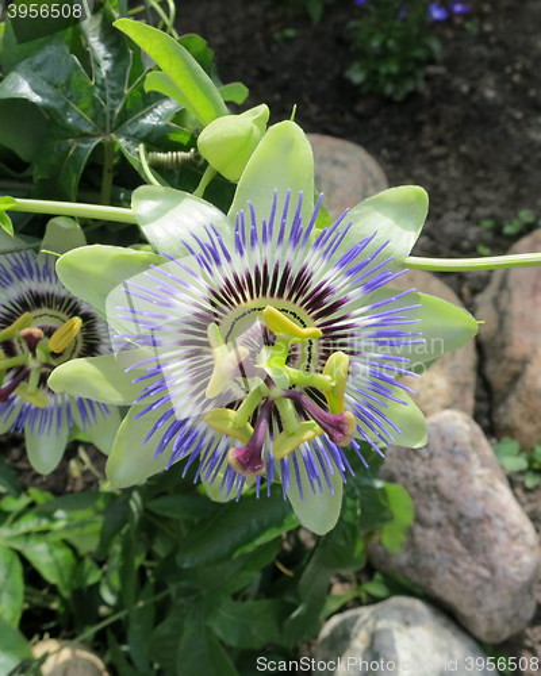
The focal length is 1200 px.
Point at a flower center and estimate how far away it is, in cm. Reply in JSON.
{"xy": [277, 392], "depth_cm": 23.5}
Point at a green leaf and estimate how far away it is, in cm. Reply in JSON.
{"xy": [236, 530], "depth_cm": 30.4}
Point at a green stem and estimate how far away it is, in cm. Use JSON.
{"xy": [75, 210], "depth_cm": 24.0}
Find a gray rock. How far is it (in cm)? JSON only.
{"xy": [448, 367], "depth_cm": 47.0}
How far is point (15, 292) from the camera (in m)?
0.277
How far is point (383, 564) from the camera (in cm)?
41.7
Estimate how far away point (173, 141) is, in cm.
26.2
